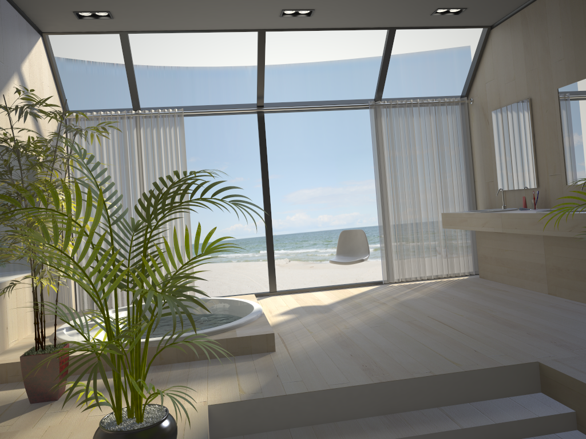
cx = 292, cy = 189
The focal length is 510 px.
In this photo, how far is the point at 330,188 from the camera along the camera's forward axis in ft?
52.7

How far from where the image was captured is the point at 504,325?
3.66 metres

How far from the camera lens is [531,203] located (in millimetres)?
4793

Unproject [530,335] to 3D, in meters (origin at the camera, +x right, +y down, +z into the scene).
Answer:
(1.58, 0.97, 3.37)

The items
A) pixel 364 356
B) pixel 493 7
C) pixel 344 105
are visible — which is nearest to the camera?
pixel 364 356

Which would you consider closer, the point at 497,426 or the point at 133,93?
the point at 497,426

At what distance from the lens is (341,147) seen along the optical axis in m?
16.1

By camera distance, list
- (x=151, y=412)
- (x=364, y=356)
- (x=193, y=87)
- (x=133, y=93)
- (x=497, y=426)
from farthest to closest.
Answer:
(x=193, y=87), (x=133, y=93), (x=364, y=356), (x=497, y=426), (x=151, y=412)

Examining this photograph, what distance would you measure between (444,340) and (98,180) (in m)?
3.73

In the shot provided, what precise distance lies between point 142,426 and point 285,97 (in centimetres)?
1484

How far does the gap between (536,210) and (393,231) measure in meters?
1.57

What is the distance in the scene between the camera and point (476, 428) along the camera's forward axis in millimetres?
2478

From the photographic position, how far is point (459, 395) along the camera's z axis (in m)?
2.75

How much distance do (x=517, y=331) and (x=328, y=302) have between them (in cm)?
195

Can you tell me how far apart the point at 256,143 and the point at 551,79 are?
11949mm

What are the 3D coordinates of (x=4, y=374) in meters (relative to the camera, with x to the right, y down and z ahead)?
(-1.79, 1.15, 3.14)

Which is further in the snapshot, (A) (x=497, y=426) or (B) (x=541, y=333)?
(B) (x=541, y=333)

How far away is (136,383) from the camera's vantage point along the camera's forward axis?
1800 millimetres

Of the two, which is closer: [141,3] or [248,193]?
[141,3]

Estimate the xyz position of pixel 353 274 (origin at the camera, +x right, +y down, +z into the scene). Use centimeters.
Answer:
(190, 267, 1593)

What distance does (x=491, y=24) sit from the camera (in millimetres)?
5397

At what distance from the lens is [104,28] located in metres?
4.74

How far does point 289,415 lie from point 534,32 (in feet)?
13.5
